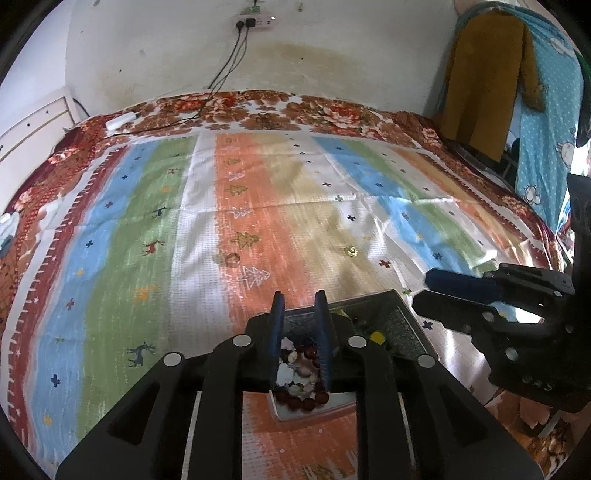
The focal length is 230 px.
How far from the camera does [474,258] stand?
379 millimetres

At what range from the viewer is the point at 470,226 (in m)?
0.476

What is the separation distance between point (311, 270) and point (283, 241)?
0.216 ft

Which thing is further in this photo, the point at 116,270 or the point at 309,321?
the point at 116,270

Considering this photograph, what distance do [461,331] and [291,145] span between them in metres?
0.639

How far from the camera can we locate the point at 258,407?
0.166 meters

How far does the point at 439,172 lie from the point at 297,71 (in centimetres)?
78.9

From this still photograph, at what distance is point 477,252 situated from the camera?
1.299 feet

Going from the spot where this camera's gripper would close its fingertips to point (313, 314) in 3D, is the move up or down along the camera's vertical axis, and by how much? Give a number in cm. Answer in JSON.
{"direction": "down", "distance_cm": 2.7}

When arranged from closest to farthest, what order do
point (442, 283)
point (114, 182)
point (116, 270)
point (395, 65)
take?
point (442, 283) < point (116, 270) < point (114, 182) < point (395, 65)

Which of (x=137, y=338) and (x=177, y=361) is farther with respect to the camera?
(x=137, y=338)

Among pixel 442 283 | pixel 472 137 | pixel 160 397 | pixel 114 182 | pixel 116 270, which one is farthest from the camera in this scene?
pixel 472 137

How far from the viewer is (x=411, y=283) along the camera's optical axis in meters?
0.301

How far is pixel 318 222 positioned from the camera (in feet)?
1.257

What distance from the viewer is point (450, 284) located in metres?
0.128

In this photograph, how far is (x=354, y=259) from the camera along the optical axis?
0.332 m

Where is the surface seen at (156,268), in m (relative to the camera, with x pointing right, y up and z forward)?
(-0.189, -0.033, 0.257)

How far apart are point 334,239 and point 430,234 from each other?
22.6 centimetres

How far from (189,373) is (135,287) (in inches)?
9.20

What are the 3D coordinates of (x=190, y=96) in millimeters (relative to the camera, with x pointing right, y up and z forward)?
(-495, 667, 781)

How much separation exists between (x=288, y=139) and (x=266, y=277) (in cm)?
53.5

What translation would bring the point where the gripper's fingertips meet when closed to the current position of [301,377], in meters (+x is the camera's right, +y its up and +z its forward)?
(0.003, -0.091, 0.056)

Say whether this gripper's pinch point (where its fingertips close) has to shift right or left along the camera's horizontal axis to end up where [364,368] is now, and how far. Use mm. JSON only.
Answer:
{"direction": "right", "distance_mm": 21}

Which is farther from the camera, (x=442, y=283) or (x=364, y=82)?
(x=364, y=82)

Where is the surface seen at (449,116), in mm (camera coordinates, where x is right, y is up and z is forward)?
(825, 702, 901)

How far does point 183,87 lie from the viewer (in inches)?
29.60

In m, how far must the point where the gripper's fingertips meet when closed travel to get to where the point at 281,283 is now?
0.154
